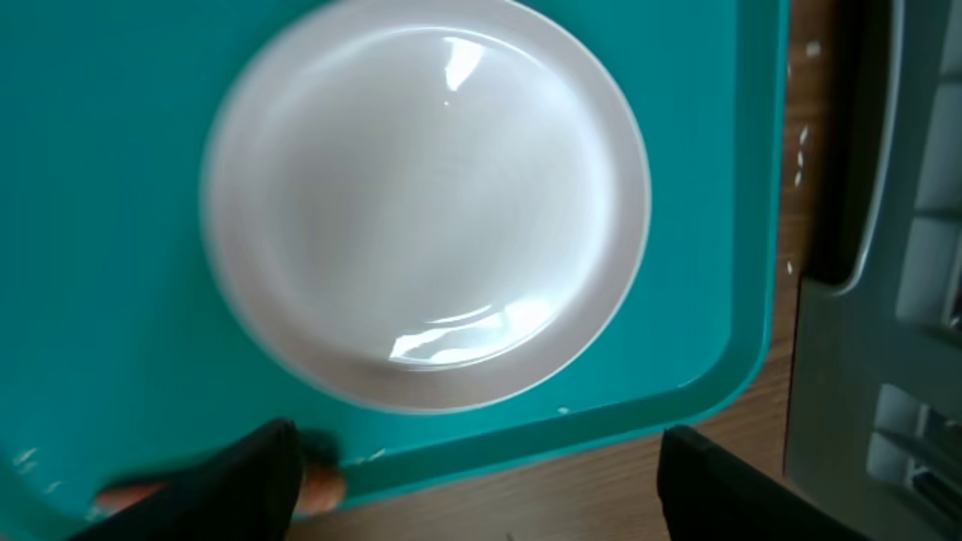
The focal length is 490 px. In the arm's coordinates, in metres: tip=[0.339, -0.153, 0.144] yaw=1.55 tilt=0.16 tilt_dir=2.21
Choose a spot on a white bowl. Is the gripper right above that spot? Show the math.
White bowl: at (429, 200)
Where the gripper would land: (441, 236)
Error right in the picture ~ -0.004 m
Error up in the picture ~ 0.017 m
Picture right, in the arm's axes = (cos(yaw), sin(yaw)) = (cos(1.55), sin(1.55)) = (0.021, 1.000)
Picture up, in the arm's axes = (-sin(yaw), cos(yaw)) = (-1.000, 0.021)
Move = error right * picture right + error up * picture up = -0.004 * (0.021, 1.000) + 0.017 * (-1.000, 0.021) = (-0.017, -0.004) m
Goal = tip + move = (0.339, -0.153) + (-0.017, -0.004) = (0.322, -0.157) m
Length of the move = sqrt((-0.017)**2 + (-0.004)**2) = 0.017 m
Lined up (within 0.02 m)? 0.017 < 0.02, so yes
